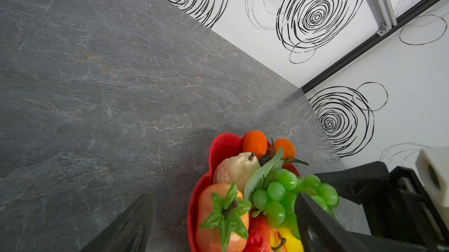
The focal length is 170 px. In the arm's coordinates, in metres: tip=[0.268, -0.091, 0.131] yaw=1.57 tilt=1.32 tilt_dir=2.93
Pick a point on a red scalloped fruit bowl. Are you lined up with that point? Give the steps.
Red scalloped fruit bowl: at (226, 147)
Spot straight below the gripper: (139, 238)
Error right in the image ~ 0.075 m
Error up in the image ~ 0.101 m
Image right, in the arm's axes = (cos(yaw), sin(yaw)) = (cos(1.57), sin(1.57)) = (0.001, 1.000)
Image up, in the arm's axes = (-sin(yaw), cos(yaw)) = (-1.000, 0.001)
Move = error right * image right + error up * image up = 0.075 * (0.001, 1.000) + 0.101 * (-1.000, 0.001) = (-0.101, 0.075) m
New position = tip + move = (0.268, -0.091) + (-0.101, 0.075) = (0.167, -0.016) m
Distance to move = sqrt((-0.101)**2 + 0.075**2) = 0.126 m
Lined up (within 0.02 m)? 0.126 >= 0.02, so no
